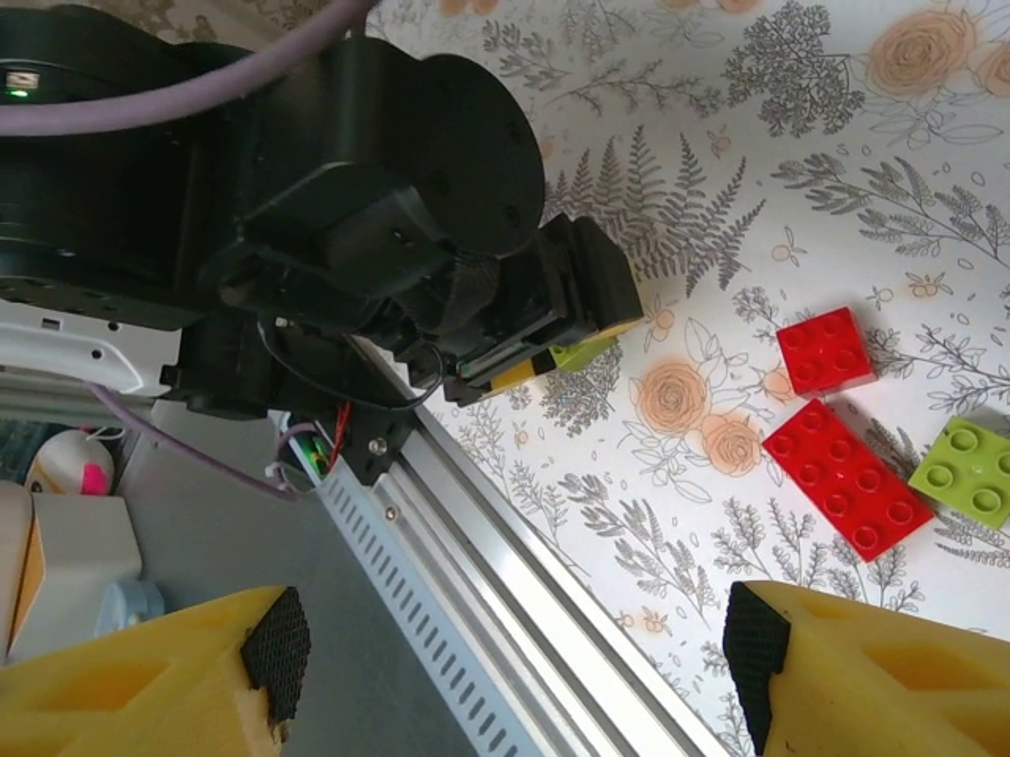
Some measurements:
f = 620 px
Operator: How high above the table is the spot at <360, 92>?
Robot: About 22.8 cm.
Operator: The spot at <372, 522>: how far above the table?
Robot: About 0.0 cm.
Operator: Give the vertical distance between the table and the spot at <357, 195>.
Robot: About 21.8 cm.
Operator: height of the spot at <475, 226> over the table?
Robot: About 19.2 cm.
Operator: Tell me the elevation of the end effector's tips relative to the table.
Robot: About 22.8 cm.
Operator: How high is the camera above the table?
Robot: About 30.6 cm.
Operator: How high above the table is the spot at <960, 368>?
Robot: About 0.0 cm.
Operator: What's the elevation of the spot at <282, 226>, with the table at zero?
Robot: About 22.2 cm.
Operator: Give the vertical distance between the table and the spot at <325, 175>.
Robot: About 22.9 cm.
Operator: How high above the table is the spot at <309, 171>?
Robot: About 23.1 cm.
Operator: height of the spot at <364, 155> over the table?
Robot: About 22.6 cm.
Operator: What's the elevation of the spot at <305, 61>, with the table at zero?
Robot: About 23.2 cm.
